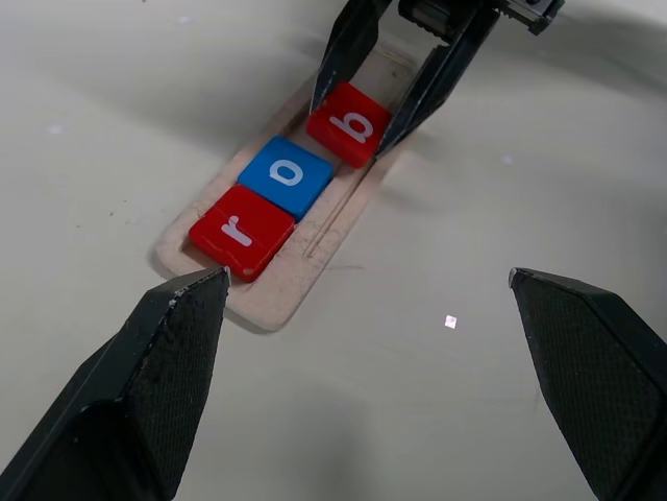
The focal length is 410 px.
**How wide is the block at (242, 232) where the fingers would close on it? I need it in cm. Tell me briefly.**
To fit around the block at (242, 232), the fingers should spread 3.1 cm.

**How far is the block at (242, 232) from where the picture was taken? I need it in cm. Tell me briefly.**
From the viewpoint of this photo, the block at (242, 232) is 15.9 cm away.

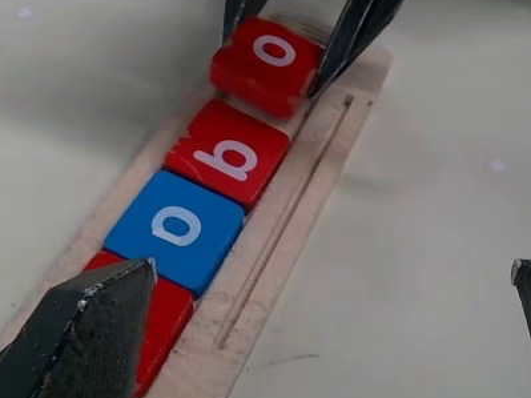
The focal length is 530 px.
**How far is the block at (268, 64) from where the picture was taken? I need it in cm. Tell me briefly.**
From the viewpoint of this photo, the block at (268, 64) is 17.3 cm away.

